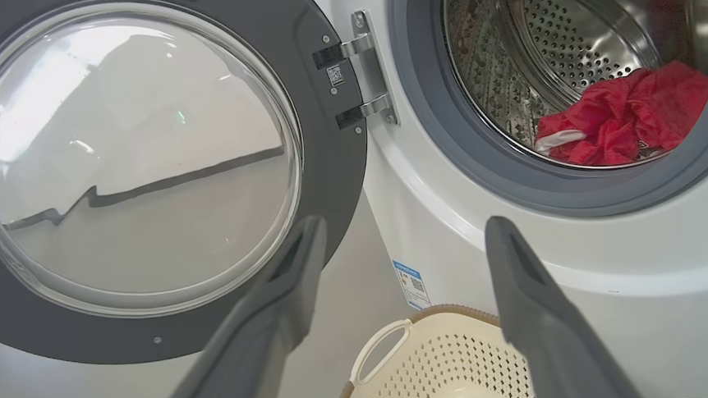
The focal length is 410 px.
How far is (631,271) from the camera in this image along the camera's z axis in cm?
34.3

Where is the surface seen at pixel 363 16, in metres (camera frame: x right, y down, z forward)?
(0.010, -0.196, 0.415)

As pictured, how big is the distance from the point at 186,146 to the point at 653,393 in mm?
510

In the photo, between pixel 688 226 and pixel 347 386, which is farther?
pixel 347 386

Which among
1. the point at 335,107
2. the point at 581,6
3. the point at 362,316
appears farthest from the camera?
the point at 362,316

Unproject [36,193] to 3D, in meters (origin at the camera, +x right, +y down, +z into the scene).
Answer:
(-0.260, -0.005, 0.347)

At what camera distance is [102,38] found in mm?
325

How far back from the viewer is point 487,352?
51.1 centimetres

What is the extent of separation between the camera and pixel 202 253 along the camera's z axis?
405mm

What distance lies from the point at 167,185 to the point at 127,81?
0.308 feet

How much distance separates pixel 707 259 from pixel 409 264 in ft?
1.266

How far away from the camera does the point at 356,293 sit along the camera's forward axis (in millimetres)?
810

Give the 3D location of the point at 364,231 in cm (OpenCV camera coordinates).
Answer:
(2.7, 7.9, 98.4)

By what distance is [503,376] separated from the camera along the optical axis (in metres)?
0.510

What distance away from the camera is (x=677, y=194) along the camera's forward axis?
283 millimetres

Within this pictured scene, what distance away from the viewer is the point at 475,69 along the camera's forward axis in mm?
573

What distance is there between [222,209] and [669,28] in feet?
1.929

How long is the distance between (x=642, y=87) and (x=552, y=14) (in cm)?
23.9

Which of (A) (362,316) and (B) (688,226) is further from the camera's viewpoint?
(A) (362,316)

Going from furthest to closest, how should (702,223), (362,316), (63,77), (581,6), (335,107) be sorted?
(362,316), (581,6), (335,107), (63,77), (702,223)

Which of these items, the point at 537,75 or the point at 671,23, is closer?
the point at 671,23

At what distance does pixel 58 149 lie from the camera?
0.340 meters

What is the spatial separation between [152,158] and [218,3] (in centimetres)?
15.0
